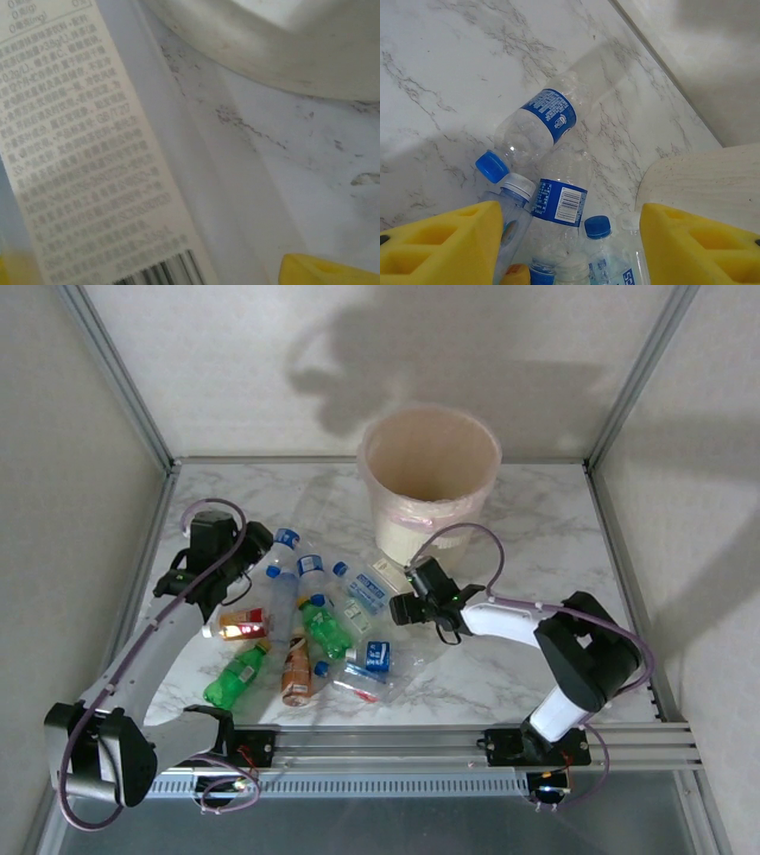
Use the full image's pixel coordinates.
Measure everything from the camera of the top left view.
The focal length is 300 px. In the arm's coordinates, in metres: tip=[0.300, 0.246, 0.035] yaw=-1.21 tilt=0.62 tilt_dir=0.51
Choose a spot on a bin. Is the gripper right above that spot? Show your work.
Bin: at (280, 11)
Going straight down, the gripper lands at: (158, 268)
Error right in the image ≈ 0.032 m
Error up in the image ≈ 0.065 m
Image right, in the arm's axes = (cos(yaw), sin(yaw)) = (cos(-1.21), sin(-1.21)) = (0.353, -0.936)
Image up, in the arm's axes = (-sin(yaw), cos(yaw)) = (0.936, 0.353)
Move = error right * image right + error up * image up = 0.032 * (0.353, -0.936) + 0.065 * (0.936, 0.353) = (0.072, -0.007) m
New position = tip + move = (0.300, 0.246) + (0.072, -0.007) = (0.372, 0.239) m
Distance to move = sqrt(0.072^2 + (-0.007)^2) = 0.072 m
Lined up (within 0.02 m)? 0.072 >= 0.02, so no
